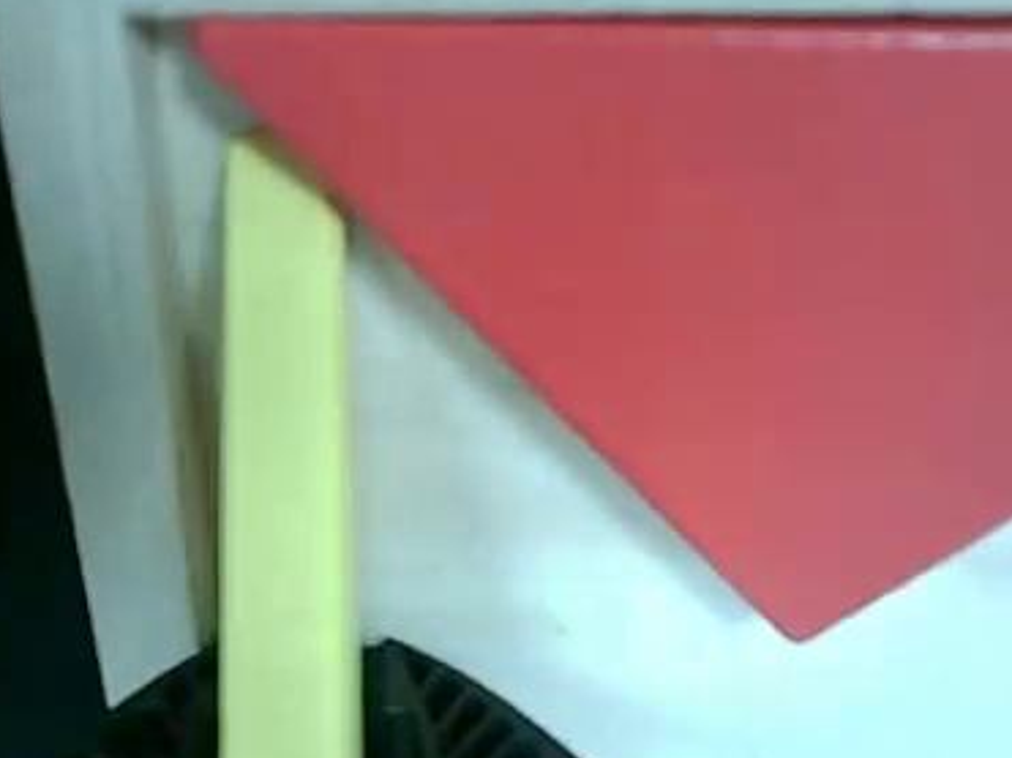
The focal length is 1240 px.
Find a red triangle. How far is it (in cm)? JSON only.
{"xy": [814, 260], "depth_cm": 10.1}
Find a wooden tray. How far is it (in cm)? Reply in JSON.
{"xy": [77, 287], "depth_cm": 10.9}
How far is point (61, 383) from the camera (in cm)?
11.4
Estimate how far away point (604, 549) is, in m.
0.123
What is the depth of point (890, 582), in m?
0.116
